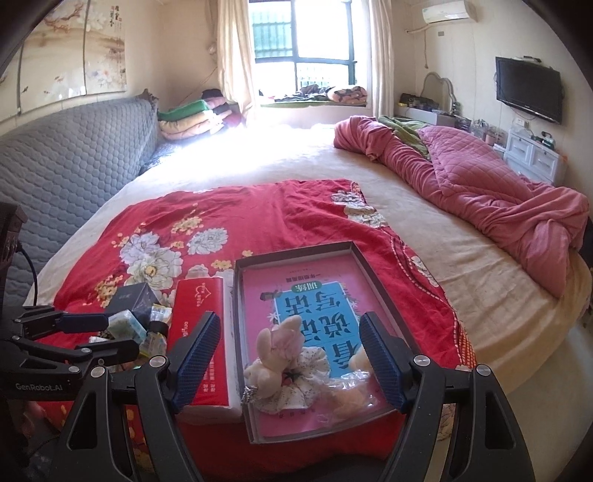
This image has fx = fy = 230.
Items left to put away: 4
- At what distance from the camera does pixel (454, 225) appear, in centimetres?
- 51.1 centimeters
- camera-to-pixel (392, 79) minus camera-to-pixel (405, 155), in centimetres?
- 135.6 centimeters
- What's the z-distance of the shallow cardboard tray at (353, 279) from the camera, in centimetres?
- 38.6 centimeters
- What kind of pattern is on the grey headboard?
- A quilted, stitched pattern
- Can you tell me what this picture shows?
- A robot's gripper arms reach over a bed in a sunny bedroom, where a shallow box with a blue book and a plush toy sits on a red floral cloth.
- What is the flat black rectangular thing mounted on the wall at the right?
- It is a television.
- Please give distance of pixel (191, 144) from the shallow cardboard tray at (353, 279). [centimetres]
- 176.4 centimeters
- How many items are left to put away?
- 4 items
